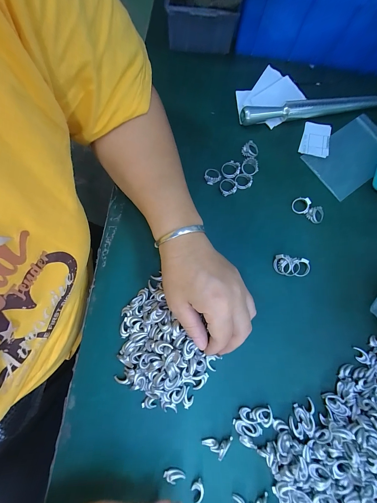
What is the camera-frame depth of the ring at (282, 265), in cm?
26.2
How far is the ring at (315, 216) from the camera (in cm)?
28.0
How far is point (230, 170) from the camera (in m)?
0.285
